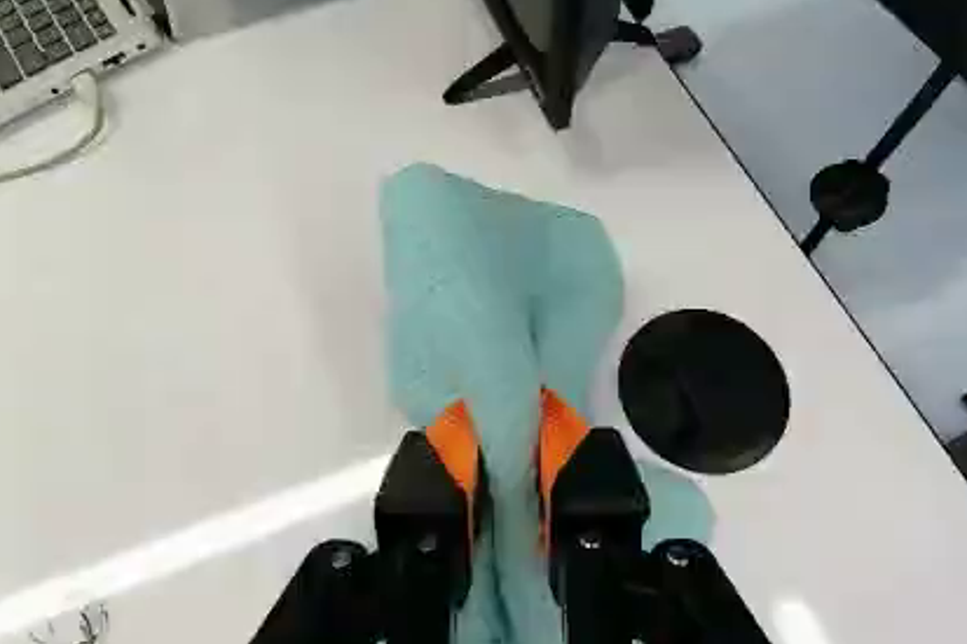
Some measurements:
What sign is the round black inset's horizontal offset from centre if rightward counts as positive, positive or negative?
Positive
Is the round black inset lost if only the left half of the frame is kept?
Yes
